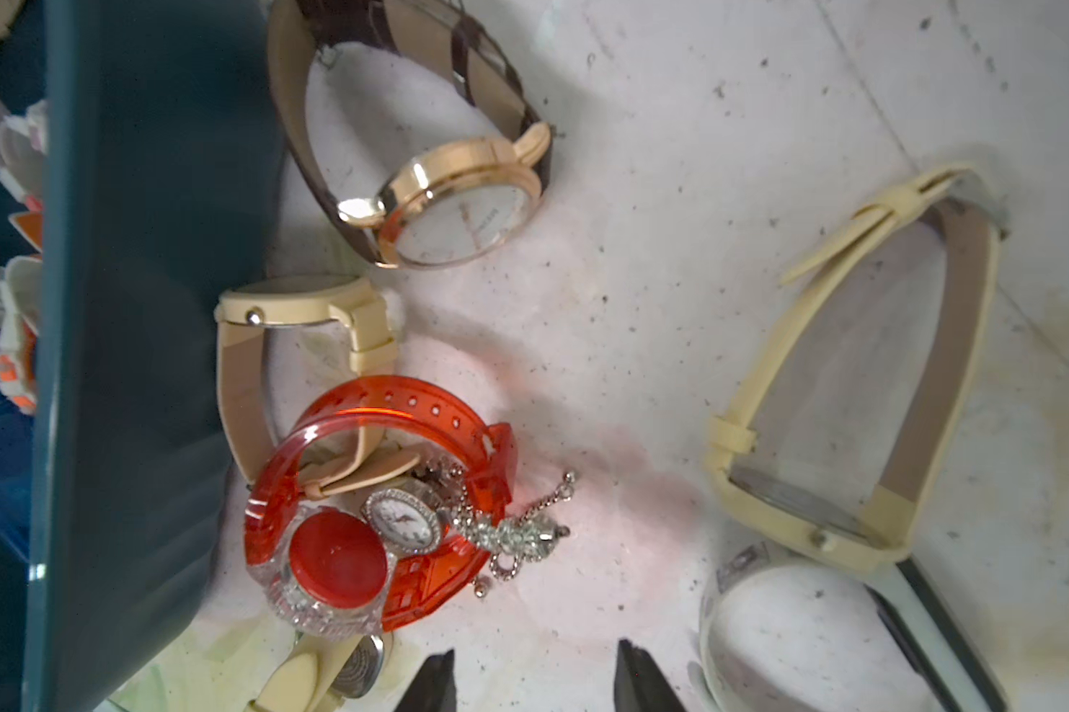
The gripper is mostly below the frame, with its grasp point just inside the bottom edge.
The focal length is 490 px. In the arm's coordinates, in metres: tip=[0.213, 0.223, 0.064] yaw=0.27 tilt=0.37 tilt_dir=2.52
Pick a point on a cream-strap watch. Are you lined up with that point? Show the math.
Cream-strap watch: at (948, 198)
Spot straight below the gripper: (575, 552)
Offset right in the image ≈ 0.076 m
Offset up in the image ≈ 0.088 m
Image right, in the arm's axes = (cos(yaw), sin(yaw)) = (cos(0.27), sin(0.27)) = (0.964, 0.267)
Image up, in the arm's axes = (-sin(yaw), cos(yaw)) = (-0.267, 0.964)
Move = offset right × image right + offset up × image up = 0.076 × (0.964, 0.267) + 0.088 × (-0.267, 0.964) = (0.050, 0.105) m
Target = tip + move = (0.213, 0.223) + (0.050, 0.105) = (0.263, 0.328) m
Distance to move = √(0.050² + 0.105²) = 0.116 m
Lined up (within 0.02 m)? 0.116 ≥ 0.02, so no
